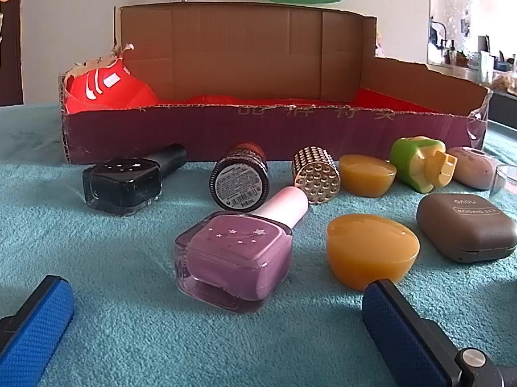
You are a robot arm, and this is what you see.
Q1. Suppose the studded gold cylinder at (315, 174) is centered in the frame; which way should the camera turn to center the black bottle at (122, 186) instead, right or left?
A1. Left

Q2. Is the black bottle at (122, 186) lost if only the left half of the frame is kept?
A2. No

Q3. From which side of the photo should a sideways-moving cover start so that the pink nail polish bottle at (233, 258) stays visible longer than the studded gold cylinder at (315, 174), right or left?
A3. Right

